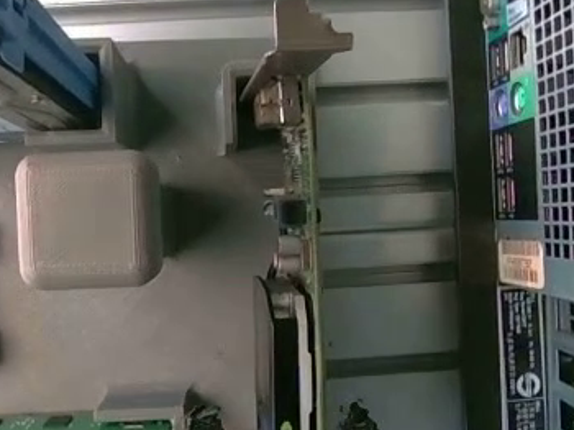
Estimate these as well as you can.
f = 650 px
the surface at (118,371) vs the gpu at pixel (286,335) nearer - the gpu at pixel (286,335)
viewer distance to the surface at (236,355) - 27.6 centimetres
camera range to the grey holder tray at pixel (195,319) - 27.4 centimetres
the surface at (284,196) depth (from camera) - 22.0 centimetres
the grey holder tray at pixel (195,319) ↔ the gpu at pixel (286,335) distance - 8.5 centimetres
distance from the surface at (118,371) to the surface at (338,276) - 10.3 centimetres
